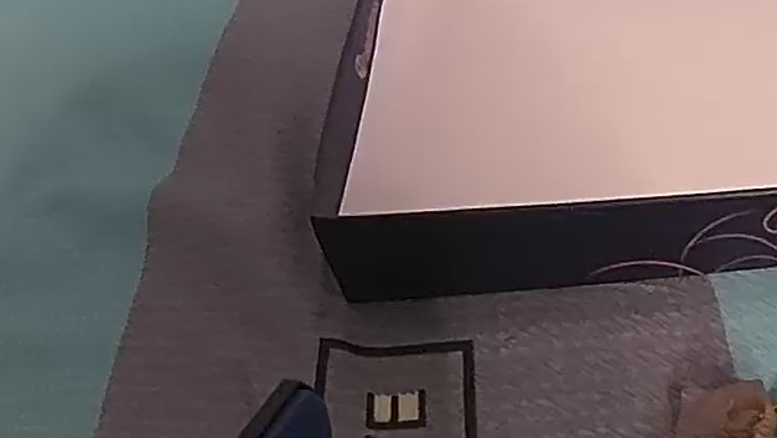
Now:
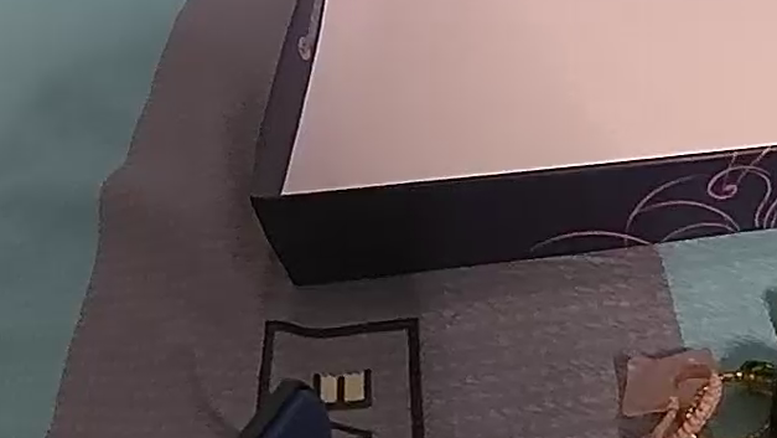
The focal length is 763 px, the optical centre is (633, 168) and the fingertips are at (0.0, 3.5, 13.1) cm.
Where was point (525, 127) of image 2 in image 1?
[578, 155]
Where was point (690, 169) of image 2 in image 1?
[747, 203]
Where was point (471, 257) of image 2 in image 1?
[526, 282]
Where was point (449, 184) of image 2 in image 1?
[506, 211]
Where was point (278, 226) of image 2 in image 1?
[334, 245]
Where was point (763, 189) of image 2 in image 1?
out of view
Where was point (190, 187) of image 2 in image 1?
[241, 201]
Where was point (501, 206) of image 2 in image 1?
[557, 234]
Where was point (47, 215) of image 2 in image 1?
[92, 222]
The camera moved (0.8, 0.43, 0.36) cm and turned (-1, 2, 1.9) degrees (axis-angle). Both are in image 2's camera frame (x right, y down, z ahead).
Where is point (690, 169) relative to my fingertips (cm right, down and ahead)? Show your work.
In image 1: (747, 203)
Lens distortion: small
Without the rotation = (747, 203) rotated by (1, -2, -1.9) degrees = (721, 186)
Disparity in x = 721 - 690 = 31 px
Pixels from centre = 721 - 633 = 88 px
Depth = (focal length · move right - pixels from centre · move ahead) / disparity = (763 · 0.8 - 88 · 0.36) / 31 = (610.4 - 31.68) / 31 = 578.72 / 31 = 18.7 cm
Right of the camera = (x - centre x) · depth / focal length = (690 - 633) · 18.7 / 763 = 1.4 cm
Down from the camera = (y - centre y) · depth / focal length = (169 - 168) · 18.7 / 763 = 0.0 cm
From the fingertips = (right, down, depth) - fingertips = (1.4, 0.0, 18.7) - (0.0, 3.5, 13.1) = (1.4, -3.5, 5.6) cm
Between the fingers? no
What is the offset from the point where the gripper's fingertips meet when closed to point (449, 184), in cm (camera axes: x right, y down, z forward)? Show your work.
In image 1: (506, 211)
Lens distortion: too large to triangulate
Depth by eye ≈ 16.9 cm
Right of the camera = (x - centre x) · depth / focal length = (449 - 633) · 16.9 / 763 = -4.1 cm
Down from the camera = (y - centre y) · depth / focal length = (184 - 168) · 16.9 / 763 = 0.4 cm
From the fingertips = (right, down, depth) - fingertips = (-4.1, 0.4, 16.9) - (0.0, 3.5, 13.1) = (-4.1, -3.1, 3.8) cm
Between the fingers? no
